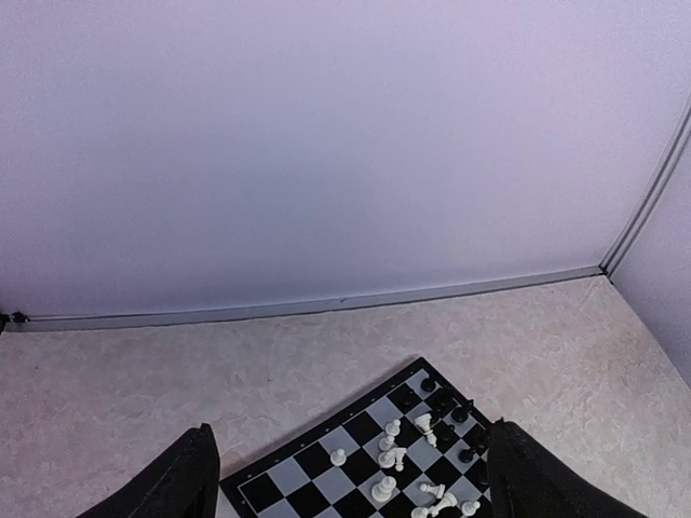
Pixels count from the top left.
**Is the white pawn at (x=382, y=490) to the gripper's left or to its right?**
Right

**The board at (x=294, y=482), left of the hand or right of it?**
Left

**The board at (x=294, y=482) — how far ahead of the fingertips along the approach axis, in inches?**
About 5.2in

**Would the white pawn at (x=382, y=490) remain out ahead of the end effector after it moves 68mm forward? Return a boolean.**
True

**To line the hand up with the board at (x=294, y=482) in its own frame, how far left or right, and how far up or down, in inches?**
Left by 2.0in / down by 9.7in

